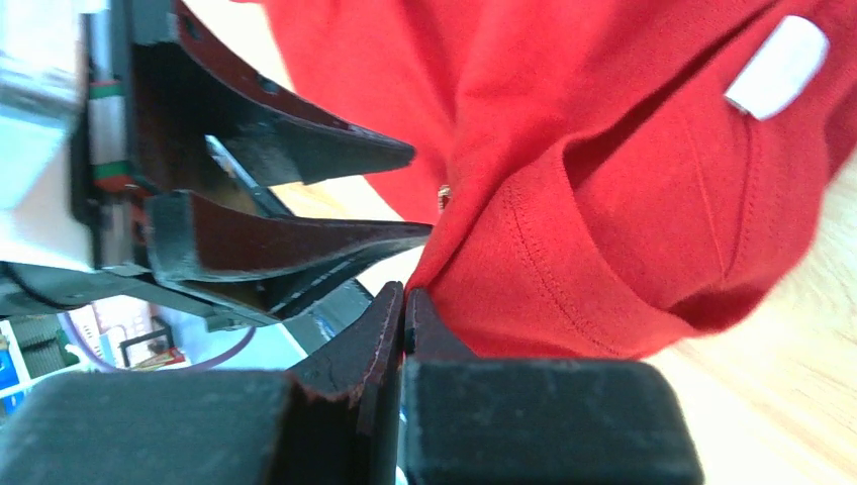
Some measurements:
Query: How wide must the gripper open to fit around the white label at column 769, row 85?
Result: 19 mm
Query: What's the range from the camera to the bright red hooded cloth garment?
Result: 146 mm
